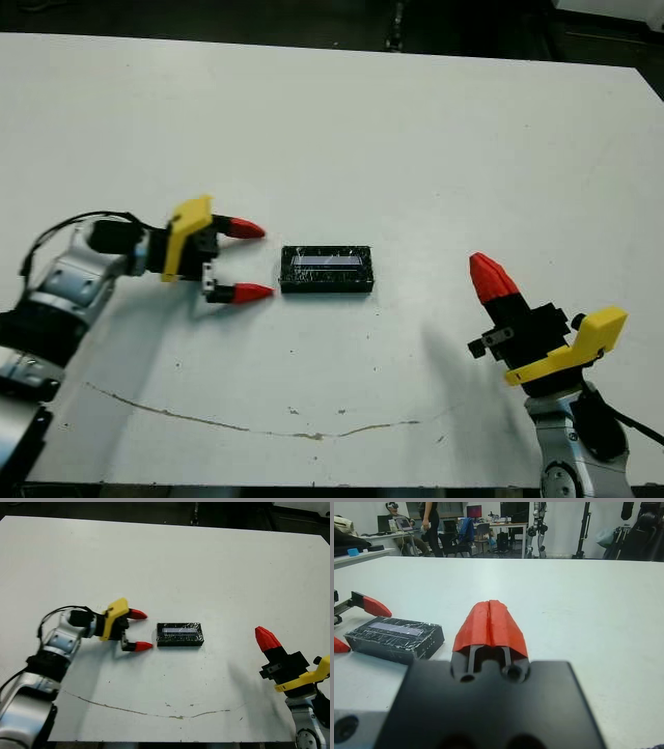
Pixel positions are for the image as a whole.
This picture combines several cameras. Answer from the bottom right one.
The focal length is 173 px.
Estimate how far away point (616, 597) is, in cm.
32.1
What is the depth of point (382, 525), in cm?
231.9
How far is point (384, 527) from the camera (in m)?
2.35
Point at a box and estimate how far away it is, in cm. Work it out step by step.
Position in the image: (395, 638)
Edge pixels: (345, 633), (439, 647)
Span in pixels = sqrt((439 - 345)^2 + (647 - 633)^2) = 95 px
True span ≈ 12.0 cm
Depth = focal length * true span / span in pixels = 173 * 12.0 / 95 = 21.9 cm
